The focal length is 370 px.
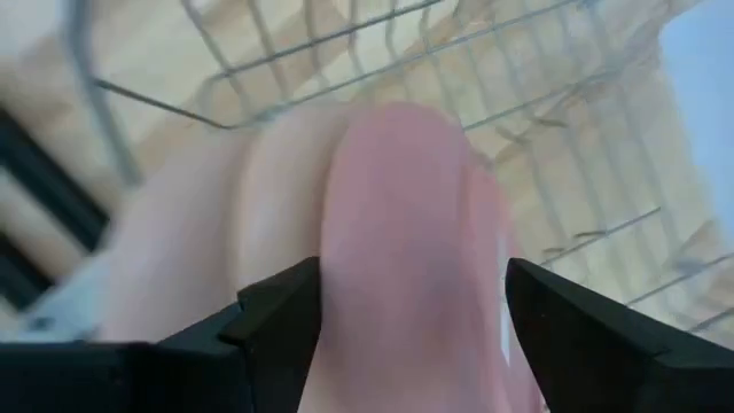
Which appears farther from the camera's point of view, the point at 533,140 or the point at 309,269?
the point at 533,140

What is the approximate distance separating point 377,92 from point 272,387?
25.0 cm

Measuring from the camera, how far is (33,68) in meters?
0.253

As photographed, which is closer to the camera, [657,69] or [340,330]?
[340,330]

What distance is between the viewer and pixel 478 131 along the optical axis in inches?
11.72

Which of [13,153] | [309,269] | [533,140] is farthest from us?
[533,140]

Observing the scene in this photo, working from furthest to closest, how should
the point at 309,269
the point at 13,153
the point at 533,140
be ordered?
the point at 533,140
the point at 13,153
the point at 309,269

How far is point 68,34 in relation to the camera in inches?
10.03

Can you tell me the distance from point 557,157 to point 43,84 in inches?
15.29

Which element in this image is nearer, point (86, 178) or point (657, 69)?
point (86, 178)

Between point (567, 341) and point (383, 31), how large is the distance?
0.880 feet

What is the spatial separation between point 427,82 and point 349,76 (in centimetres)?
6.1

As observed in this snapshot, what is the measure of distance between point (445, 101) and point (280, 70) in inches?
5.08

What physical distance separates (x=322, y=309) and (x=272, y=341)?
1.42 inches

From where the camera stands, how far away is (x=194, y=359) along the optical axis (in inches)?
1.79

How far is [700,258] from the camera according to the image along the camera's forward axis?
328 millimetres

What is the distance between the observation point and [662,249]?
323 mm

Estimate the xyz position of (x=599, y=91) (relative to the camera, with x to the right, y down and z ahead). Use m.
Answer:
(0.194, -0.100, 0.311)

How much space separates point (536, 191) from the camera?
1.004 feet

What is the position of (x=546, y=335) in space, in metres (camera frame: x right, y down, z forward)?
(0.040, 0.028, 0.083)

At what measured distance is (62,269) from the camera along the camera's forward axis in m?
0.257

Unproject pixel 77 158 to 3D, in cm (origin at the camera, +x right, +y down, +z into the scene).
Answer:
(-20.6, -3.6, 25.8)

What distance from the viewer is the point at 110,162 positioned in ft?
0.856
